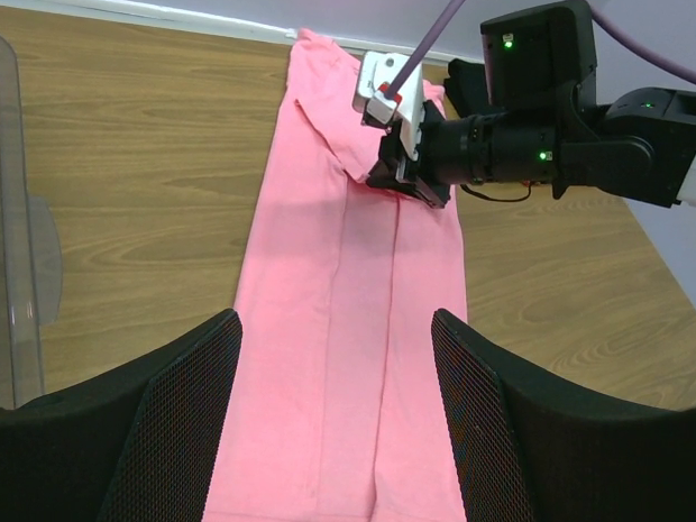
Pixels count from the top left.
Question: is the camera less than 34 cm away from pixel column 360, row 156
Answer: No.

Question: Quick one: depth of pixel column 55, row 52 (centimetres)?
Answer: It's roughly 45.3 cm from the lens.

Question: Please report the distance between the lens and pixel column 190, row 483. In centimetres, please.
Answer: I'd estimate 10.3 cm.

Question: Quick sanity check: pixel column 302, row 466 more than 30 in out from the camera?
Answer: No.

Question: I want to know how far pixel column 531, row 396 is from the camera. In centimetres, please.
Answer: About 7.5 cm.

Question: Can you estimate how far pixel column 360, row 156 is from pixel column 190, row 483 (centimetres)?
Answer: I'd say 48.0 cm.

